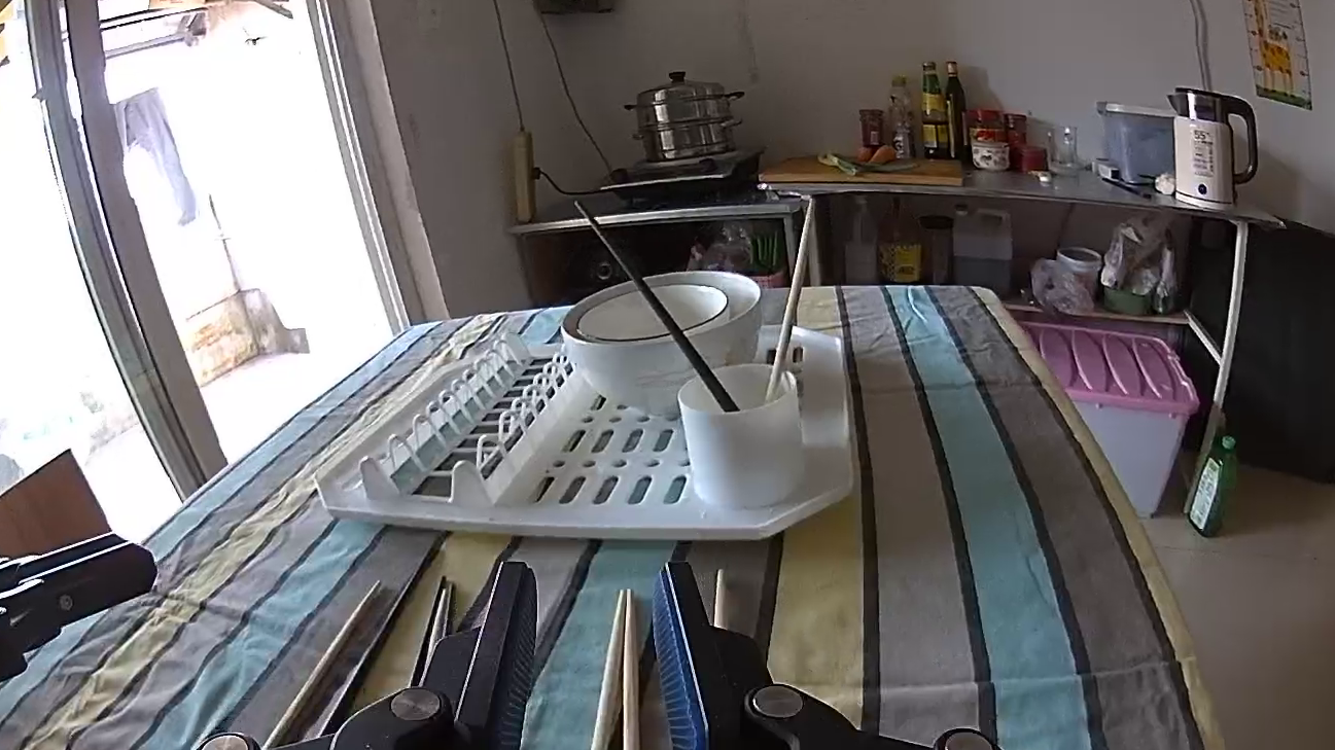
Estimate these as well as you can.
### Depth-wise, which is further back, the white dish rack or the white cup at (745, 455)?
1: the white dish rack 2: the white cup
1

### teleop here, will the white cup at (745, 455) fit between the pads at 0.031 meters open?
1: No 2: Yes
1

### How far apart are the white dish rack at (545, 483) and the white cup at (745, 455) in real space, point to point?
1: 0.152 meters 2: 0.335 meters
1

